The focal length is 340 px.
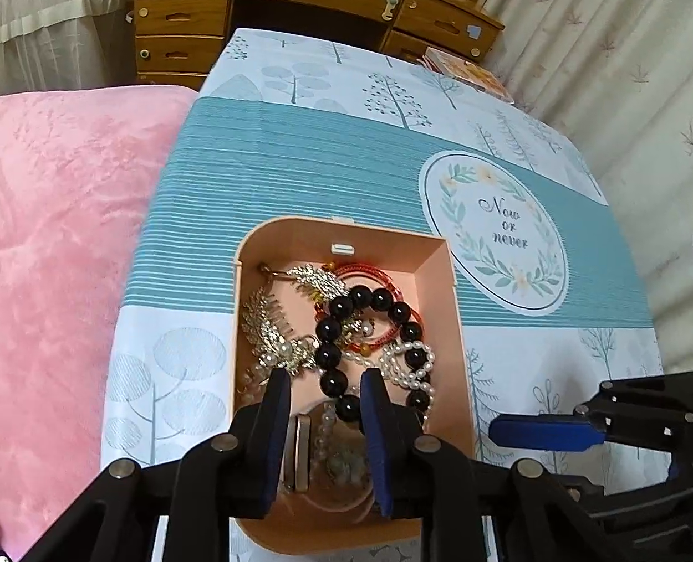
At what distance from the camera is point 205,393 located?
178 millimetres

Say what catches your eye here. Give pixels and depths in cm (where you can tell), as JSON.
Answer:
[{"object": "pink quilt", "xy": [0, 261]}, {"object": "peach jewelry box", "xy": [454, 316], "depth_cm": 20.0}, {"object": "black bead bracelet", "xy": [338, 327]}]

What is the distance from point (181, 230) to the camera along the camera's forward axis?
0.220 meters

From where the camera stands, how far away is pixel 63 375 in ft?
0.801

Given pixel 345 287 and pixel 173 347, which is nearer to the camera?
pixel 173 347

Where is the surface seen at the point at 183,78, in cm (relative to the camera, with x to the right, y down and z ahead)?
(-56.3, -73.4, 95.8)

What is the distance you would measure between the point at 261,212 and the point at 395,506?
22.0 centimetres

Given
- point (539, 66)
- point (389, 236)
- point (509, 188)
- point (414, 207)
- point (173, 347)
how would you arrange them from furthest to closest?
point (539, 66), point (509, 188), point (414, 207), point (389, 236), point (173, 347)

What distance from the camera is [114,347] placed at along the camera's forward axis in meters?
0.172

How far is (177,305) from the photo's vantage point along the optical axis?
0.195 meters

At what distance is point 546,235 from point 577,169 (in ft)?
0.948

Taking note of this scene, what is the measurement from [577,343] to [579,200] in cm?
27.7

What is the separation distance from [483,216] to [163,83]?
47.48 inches

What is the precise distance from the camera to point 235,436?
8.0 cm

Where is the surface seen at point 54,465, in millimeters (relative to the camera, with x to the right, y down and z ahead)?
(-279, 178, 199)

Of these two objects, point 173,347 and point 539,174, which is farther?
point 539,174

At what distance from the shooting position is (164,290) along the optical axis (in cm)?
19.7

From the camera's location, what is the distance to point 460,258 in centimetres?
28.6
